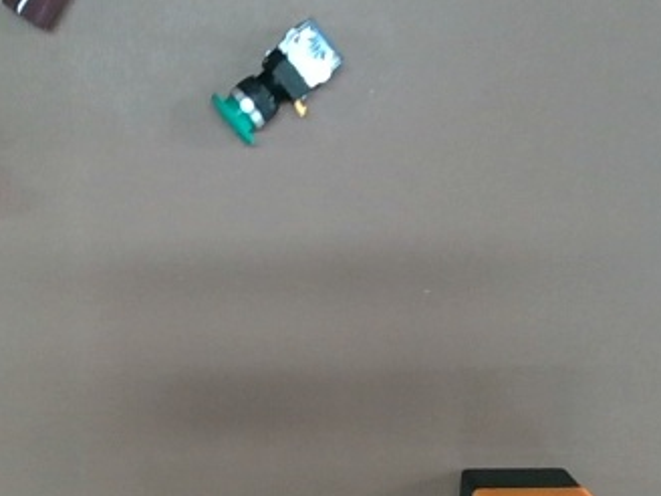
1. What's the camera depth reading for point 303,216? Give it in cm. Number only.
51.4
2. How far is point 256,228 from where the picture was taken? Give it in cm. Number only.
51.2
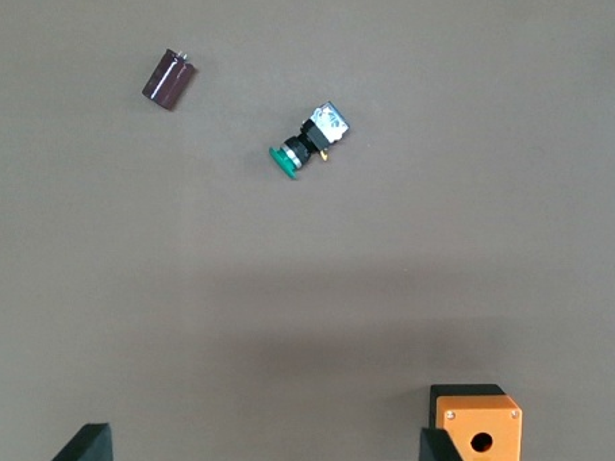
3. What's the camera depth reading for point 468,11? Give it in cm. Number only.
52.7
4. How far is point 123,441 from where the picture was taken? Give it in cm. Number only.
57.8
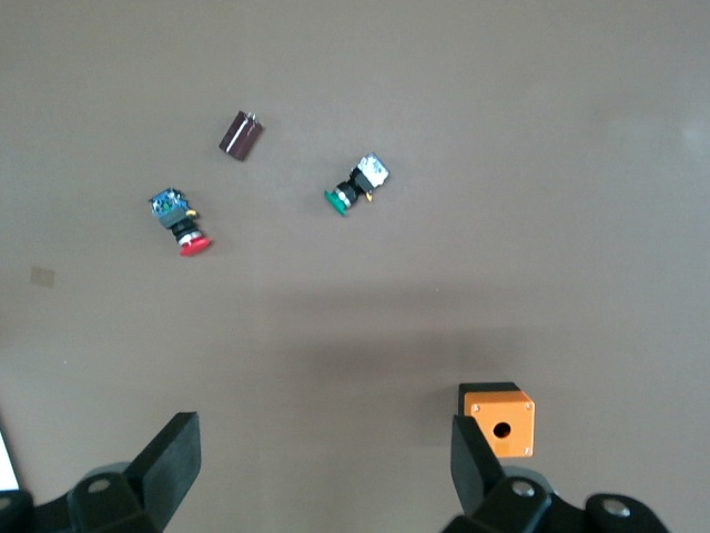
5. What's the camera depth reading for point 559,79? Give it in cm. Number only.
52.2
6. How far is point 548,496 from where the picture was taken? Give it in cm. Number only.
10.2
